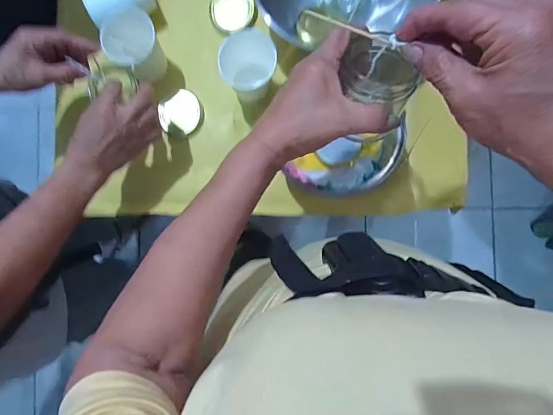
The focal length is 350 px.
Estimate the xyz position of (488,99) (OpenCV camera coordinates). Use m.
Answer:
(0.127, -0.065, 0.225)

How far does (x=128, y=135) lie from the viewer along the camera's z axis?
0.398 meters

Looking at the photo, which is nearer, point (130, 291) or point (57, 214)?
point (130, 291)

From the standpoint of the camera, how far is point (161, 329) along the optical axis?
0.255 meters

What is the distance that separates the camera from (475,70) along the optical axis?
233 millimetres

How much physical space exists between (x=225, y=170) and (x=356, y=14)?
36.3 cm

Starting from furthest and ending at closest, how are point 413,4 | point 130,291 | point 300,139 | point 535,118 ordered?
1. point 413,4
2. point 300,139
3. point 130,291
4. point 535,118

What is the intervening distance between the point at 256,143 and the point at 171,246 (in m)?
0.113

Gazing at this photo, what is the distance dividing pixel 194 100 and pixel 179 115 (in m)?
0.032

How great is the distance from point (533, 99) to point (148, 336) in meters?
0.287

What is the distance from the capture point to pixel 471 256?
119.3cm

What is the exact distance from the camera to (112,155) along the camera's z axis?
0.393 metres

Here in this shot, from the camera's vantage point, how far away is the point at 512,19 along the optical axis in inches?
8.27

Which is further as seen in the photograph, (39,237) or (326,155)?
(326,155)

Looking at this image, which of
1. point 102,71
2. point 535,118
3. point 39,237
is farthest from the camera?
point 102,71

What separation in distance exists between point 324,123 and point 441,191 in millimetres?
284

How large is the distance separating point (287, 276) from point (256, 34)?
1.038ft

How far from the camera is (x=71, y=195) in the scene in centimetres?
36.5

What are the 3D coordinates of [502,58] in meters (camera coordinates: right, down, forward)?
(0.128, -0.085, 0.214)

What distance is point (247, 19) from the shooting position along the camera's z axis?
0.502 m

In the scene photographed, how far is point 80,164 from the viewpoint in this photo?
0.381m

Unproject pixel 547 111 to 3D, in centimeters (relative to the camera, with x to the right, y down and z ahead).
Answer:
(15.3, -5.5, 21.5)

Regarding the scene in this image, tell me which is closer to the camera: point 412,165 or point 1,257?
point 1,257
